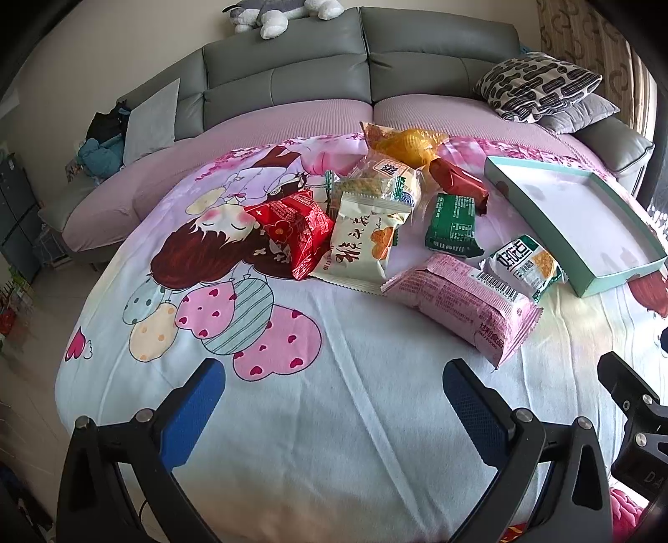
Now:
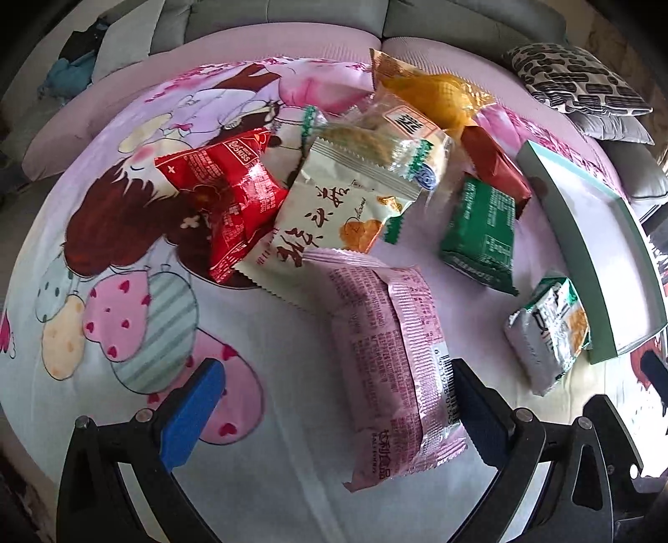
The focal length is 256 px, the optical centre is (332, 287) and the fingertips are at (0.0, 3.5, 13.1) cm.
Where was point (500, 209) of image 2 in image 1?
[463, 207]
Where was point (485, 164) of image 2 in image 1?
[446, 181]
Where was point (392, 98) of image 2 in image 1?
[378, 156]
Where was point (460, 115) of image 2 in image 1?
[424, 154]
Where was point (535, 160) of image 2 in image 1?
[495, 169]
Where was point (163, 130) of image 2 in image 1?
[223, 198]
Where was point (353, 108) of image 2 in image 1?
[355, 168]
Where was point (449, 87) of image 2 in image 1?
[413, 137]
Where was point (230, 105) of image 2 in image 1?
[270, 179]
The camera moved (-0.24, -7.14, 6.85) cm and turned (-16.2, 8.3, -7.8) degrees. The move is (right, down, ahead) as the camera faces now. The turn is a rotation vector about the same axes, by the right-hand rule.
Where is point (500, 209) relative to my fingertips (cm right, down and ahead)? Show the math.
Same point in image 1: (463, 207)
Lens distortion: large, but it mostly cancels out here
With the camera's turn undone = (463, 207) rotated by (16.2, -8.3, 7.8) degrees = (447, 145)
Parallax in y = 145 − 209 = -64 px
Pixels from centre = 145 − 287 = -142 px
Depth = (focal length × move down − pixels from centre × move ahead) / parallax = (256 × (-7.14) − (-142) × 6.85) / (-64) = (-1827.84 − (-972.7)) / (-64) = -855.14 / (-64) = 13.4 cm
Right of the camera ≈ 10.8 cm
Down from the camera ≈ -5.0 cm
From the fingertips = (right, down, depth) − fingertips = (10.8, -5.0, 13.4) − (0.0, 3.5, 13.1) = (10.8, -8.5, 0.3) cm
Between the fingers? no
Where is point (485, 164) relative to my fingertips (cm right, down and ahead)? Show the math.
Same point in image 1: (446, 181)
Lens distortion: too large to triangulate
Depth ≈ 13.7 cm
Right of the camera ≈ 10.4 cm
Down from the camera ≈ -8.3 cm
From the fingertips = (right, down, depth) − fingertips = (10.4, -8.3, 13.7) − (0.0, 3.5, 13.1) = (10.4, -11.8, 0.6) cm
Between the fingers? no
